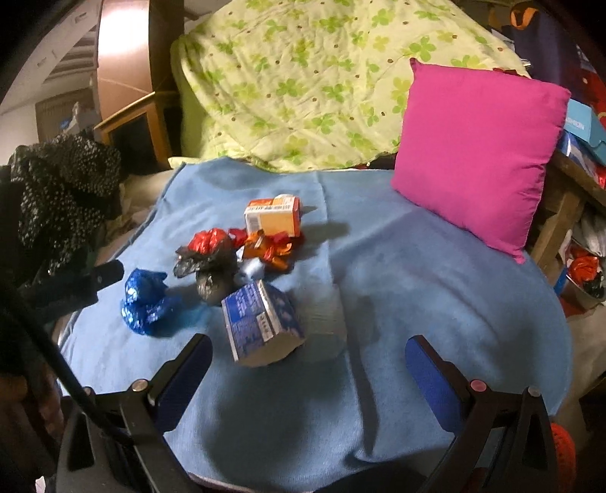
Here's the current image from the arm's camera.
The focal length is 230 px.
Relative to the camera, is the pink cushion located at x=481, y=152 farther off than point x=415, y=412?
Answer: Yes.
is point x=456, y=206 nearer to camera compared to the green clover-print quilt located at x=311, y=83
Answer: Yes.
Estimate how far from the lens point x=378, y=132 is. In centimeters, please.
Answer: 78.0 centimeters, roughly.
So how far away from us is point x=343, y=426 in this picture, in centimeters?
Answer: Somewhere near 17.5 centimeters.
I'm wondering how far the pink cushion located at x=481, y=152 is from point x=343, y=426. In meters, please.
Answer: Best guess: 0.454 meters.
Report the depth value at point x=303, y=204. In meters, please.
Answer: Estimated at 0.507 meters.
